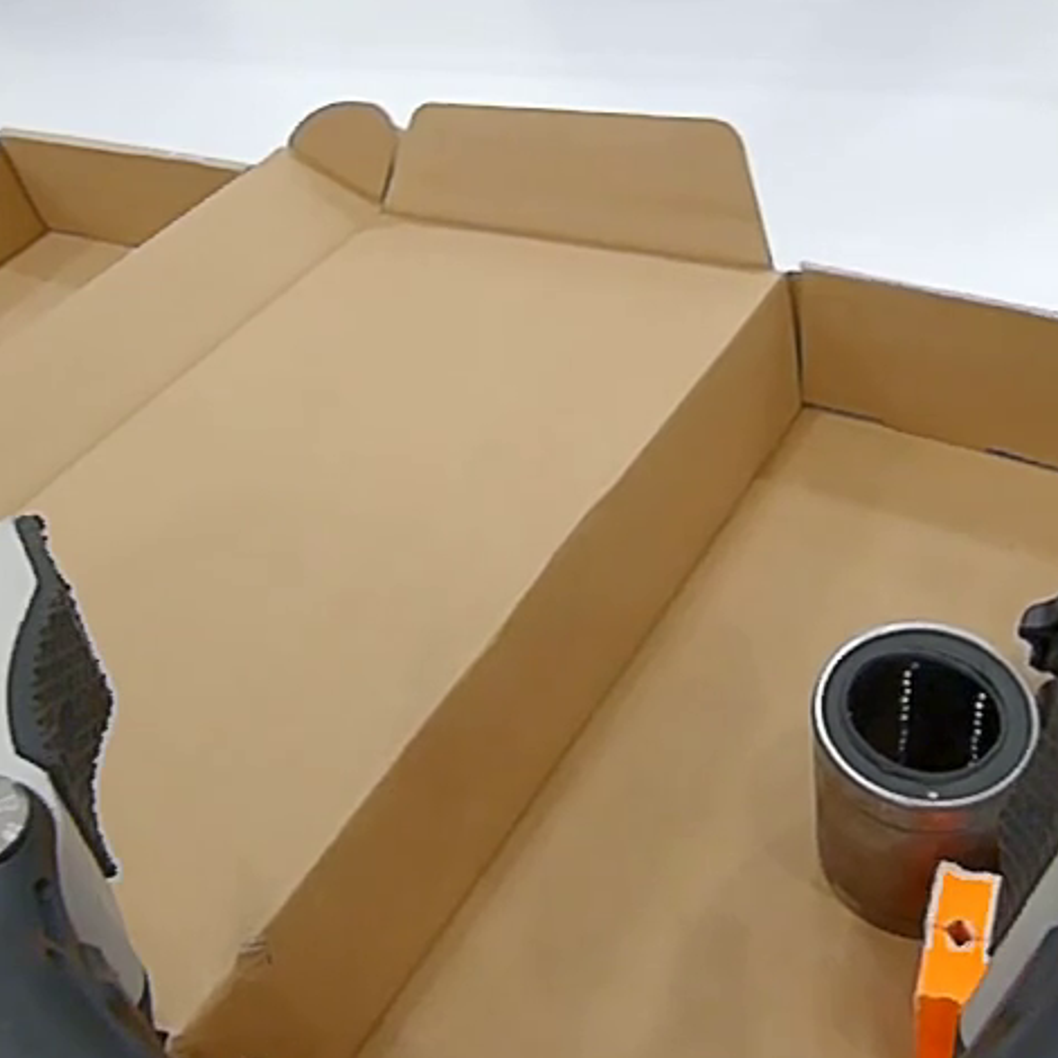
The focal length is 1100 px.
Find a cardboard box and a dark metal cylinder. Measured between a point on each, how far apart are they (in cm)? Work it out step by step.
Cardboard box: at (458, 482), depth ~ 35.4 cm
Dark metal cylinder: at (919, 714), depth ~ 27.4 cm
Difference in the image plane ~ 13.9 cm
Depth difference = 35.4 - 27.4 = 8.0 cm
Straight-line distance = sqrt(difference in the image plane**2 + depth difference**2) = sqrt(13.9**2 + 8.0**2) = 16.0 cm
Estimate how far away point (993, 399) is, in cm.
38.4
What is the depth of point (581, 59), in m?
2.227
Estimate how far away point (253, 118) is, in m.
2.371
